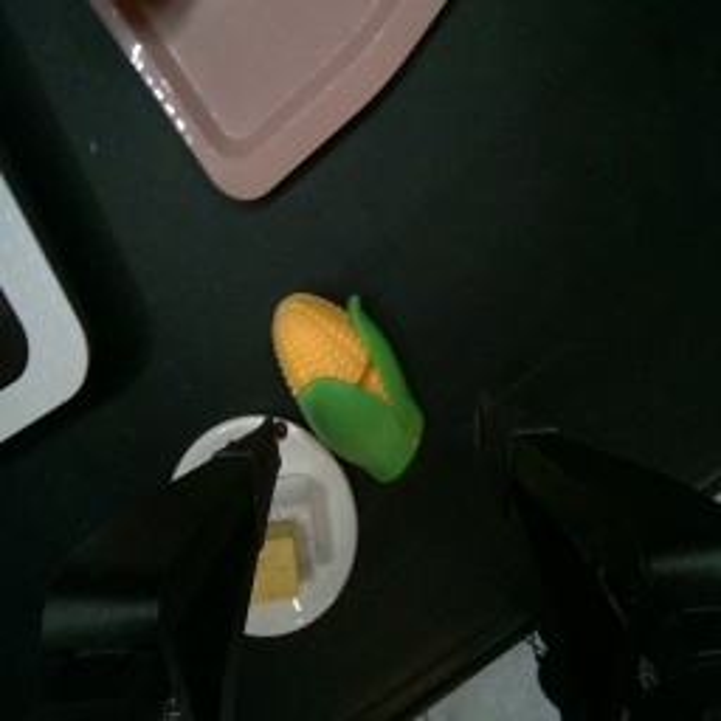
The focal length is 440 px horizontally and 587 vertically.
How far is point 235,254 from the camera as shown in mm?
236

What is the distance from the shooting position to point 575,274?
0.247m

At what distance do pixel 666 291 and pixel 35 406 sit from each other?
1.136 ft

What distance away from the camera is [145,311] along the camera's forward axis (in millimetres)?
242

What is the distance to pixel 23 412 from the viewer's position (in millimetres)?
224

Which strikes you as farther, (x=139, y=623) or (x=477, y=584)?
(x=477, y=584)

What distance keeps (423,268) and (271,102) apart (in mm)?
100

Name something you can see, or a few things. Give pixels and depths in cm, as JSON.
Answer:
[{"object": "pink cutting board", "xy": [268, 91], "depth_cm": 21.2}]

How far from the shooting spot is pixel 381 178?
0.754 feet

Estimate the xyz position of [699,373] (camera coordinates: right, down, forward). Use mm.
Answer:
(205, 4, 265)

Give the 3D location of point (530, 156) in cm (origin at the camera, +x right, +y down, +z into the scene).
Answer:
(8.8, -8.2, 23.0)

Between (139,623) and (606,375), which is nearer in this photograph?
(139,623)

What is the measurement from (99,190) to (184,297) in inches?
2.24

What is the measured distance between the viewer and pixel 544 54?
0.218 metres

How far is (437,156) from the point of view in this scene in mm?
228

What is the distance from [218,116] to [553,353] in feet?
0.678

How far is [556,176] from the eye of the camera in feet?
0.764

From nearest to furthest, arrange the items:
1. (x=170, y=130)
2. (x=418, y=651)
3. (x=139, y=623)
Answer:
(x=139, y=623) → (x=170, y=130) → (x=418, y=651)
